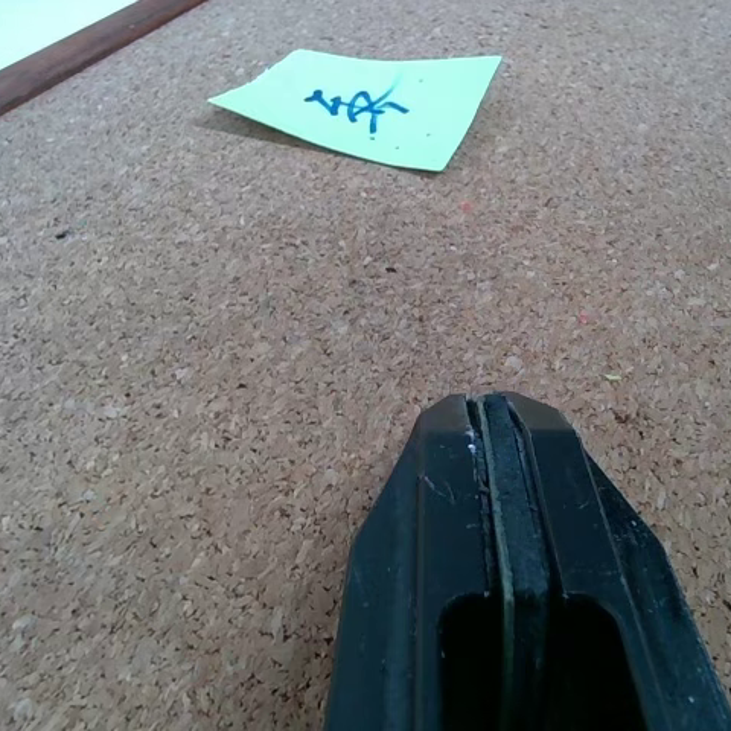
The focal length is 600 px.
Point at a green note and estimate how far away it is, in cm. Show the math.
Pixel: (392, 113)
Edges: (218, 105), (474, 113)
Size in pixels = √((474 − 218)² + (113 − 105)²) = 256 px
Real size ≈ 7.6 cm
Distance = focal length × real size ÷ size in pixels = 600 × 7.6 ÷ 256 = 17.8 cm
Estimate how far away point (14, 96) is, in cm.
17.8
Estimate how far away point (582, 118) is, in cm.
17.9
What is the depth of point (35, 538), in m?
0.095
